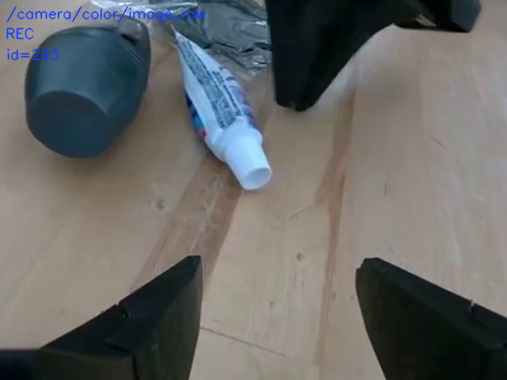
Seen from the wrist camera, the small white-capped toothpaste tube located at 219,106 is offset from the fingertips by 2.0 cm left.
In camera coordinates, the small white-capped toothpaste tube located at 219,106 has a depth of 18.3 cm.
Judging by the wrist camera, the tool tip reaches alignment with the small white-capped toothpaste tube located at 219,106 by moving up.
